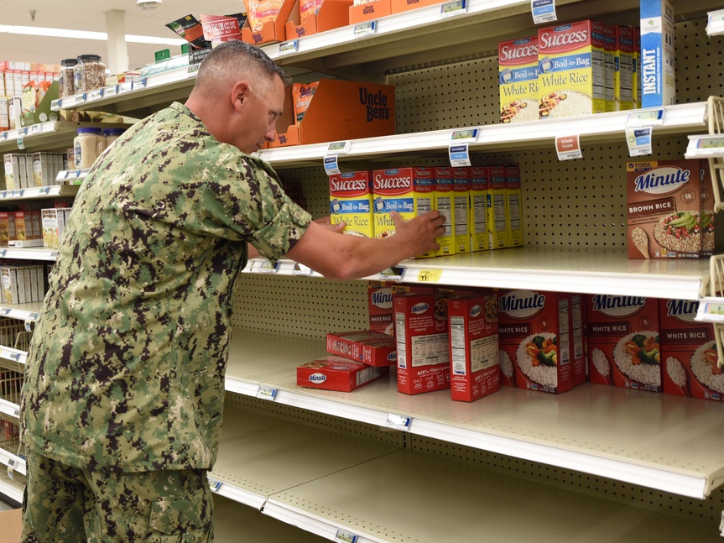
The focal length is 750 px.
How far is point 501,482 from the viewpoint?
2.67 meters

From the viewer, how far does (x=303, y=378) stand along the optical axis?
267 cm

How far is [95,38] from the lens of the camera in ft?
37.8

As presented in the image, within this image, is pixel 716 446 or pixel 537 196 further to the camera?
pixel 537 196

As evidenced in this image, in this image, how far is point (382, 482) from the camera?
9.05 ft

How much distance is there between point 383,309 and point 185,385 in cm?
107

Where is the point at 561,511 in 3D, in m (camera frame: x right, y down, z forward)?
(0.64, 0.77, 2.41)

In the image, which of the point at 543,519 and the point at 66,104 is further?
the point at 66,104

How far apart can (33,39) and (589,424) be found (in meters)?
11.4

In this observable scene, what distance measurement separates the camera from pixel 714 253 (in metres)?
2.08

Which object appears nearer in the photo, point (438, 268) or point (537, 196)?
point (438, 268)

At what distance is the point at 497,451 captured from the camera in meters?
1.97

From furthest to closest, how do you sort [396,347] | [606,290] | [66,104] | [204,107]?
[66,104]
[396,347]
[204,107]
[606,290]

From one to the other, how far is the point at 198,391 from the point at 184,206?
510 mm

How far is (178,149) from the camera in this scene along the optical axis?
1837 mm

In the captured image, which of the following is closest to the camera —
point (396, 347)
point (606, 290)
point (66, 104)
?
point (606, 290)

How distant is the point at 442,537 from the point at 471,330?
0.63m

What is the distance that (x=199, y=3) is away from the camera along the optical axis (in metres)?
9.84

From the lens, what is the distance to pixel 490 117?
270 cm

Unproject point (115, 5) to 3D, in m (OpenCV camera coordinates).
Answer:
(-3.18, -3.43, 9.63)

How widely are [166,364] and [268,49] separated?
3.94 feet

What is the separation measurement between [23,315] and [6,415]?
1.05 m

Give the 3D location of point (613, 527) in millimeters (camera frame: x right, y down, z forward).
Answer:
(753, 766, 2263)
